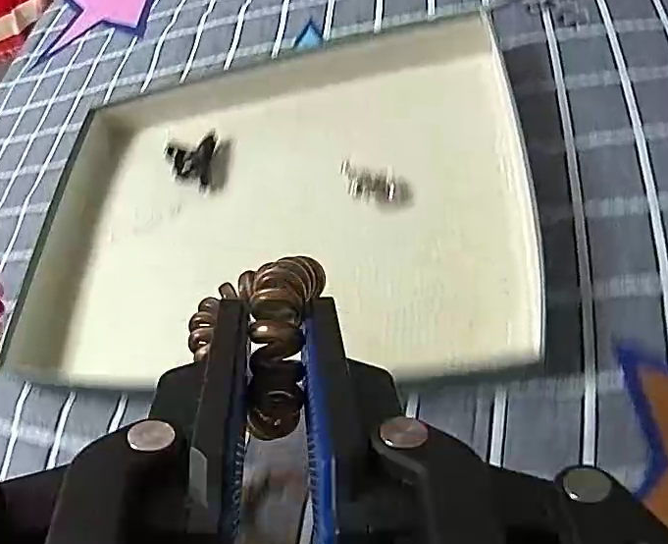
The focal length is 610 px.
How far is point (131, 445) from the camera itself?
7.6 cm

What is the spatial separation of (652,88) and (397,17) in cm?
18.6

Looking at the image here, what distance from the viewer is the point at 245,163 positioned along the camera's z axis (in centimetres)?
36.9

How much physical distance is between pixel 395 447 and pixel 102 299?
31.3 cm

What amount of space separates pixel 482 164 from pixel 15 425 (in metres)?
0.315

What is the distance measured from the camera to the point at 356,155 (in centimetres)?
34.3

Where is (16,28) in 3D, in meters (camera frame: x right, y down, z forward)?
(-0.711, -0.526, 1.136)

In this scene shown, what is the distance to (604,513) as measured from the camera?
0.064 metres

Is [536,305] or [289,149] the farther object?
[289,149]

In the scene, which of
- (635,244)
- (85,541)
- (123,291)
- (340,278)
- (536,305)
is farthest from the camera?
(123,291)

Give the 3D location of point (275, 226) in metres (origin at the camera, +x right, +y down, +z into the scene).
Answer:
(-0.033, -0.025, 0.337)

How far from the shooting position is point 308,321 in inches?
4.60

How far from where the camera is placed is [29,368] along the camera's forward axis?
0.329 m

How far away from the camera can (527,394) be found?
24.9 cm

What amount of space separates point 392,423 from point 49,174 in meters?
0.443

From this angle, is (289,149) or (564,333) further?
(289,149)

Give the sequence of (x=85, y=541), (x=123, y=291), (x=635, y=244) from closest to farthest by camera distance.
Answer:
(x=85, y=541), (x=635, y=244), (x=123, y=291)

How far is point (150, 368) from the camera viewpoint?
1.043ft

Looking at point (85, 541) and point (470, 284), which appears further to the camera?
point (470, 284)

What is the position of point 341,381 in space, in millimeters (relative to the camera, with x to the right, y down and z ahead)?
(1, 17, 93)

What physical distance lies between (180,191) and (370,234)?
136 millimetres

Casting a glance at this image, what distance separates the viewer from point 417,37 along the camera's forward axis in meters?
0.341
